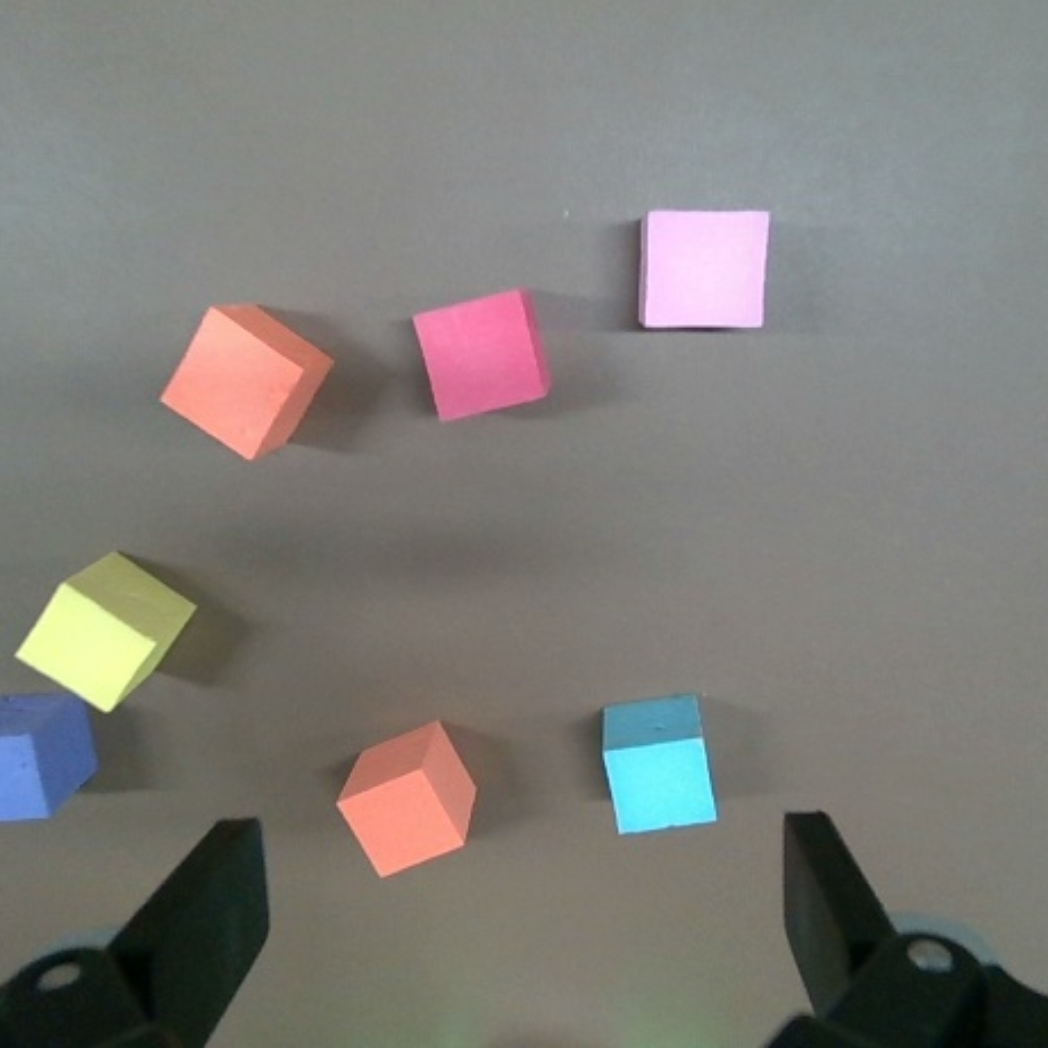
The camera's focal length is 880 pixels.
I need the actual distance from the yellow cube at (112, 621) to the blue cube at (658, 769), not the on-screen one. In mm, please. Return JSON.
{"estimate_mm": 335}
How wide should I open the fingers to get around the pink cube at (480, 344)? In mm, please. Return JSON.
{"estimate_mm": 62}
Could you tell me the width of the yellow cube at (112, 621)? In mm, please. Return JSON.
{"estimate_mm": 70}
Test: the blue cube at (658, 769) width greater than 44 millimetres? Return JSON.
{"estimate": true}
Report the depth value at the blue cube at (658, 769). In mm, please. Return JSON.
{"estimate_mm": 530}
